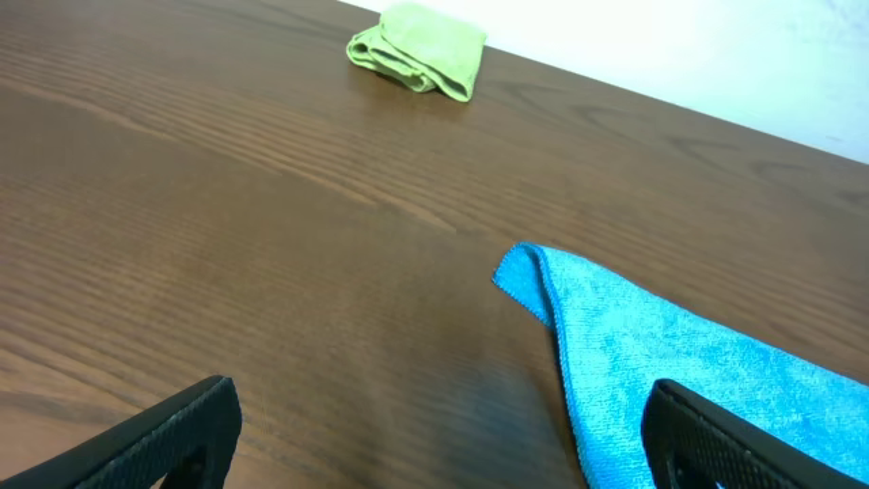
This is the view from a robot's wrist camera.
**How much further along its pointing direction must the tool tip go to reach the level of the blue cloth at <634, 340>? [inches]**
5.6

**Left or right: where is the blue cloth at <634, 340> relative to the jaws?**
right

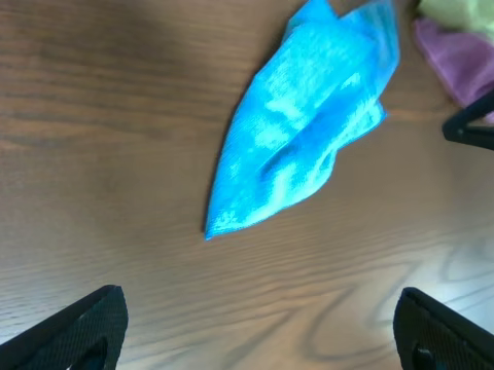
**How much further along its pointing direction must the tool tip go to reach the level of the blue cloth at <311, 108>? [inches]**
10.6

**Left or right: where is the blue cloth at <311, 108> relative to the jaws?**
right

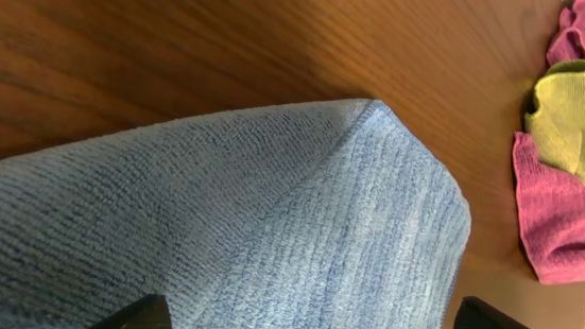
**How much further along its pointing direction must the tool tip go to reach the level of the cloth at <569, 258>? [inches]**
9.2

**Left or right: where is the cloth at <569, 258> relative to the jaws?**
right

